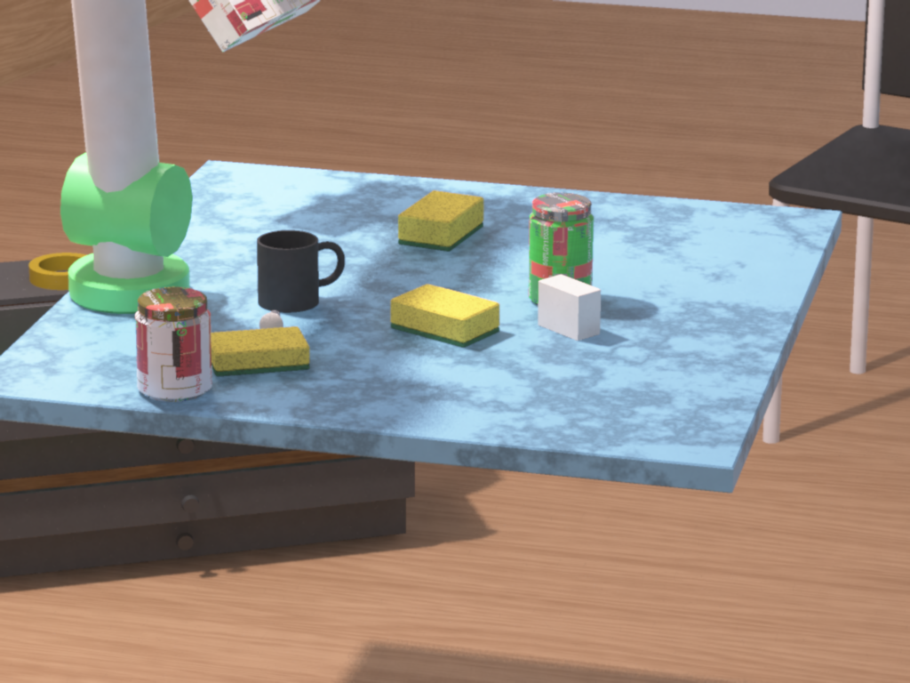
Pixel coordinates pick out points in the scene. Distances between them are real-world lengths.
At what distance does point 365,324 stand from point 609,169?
10.490 feet

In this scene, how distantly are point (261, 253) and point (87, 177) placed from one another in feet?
0.732

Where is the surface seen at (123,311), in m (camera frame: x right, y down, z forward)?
(-0.391, -0.035, 3.801)

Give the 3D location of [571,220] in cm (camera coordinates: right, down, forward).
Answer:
(13.7, -14.1, 378.9)

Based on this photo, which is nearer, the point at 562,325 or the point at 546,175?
the point at 562,325

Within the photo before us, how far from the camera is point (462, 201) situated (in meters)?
4.086

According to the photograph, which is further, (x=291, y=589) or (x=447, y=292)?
(x=291, y=589)

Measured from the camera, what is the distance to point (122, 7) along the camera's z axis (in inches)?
144.87

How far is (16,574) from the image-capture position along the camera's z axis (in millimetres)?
4938

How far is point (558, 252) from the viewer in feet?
12.457

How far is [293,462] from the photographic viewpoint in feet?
16.824

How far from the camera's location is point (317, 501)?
4.973 metres

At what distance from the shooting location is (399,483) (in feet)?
16.407

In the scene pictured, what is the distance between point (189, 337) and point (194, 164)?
345.3 cm

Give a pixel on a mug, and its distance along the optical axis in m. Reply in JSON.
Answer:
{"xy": [292, 270], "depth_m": 3.795}

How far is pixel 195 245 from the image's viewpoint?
159.19 inches

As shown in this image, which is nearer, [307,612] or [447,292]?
[447,292]

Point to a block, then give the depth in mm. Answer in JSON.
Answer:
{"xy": [569, 307], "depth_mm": 3727}

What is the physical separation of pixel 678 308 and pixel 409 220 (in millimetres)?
393
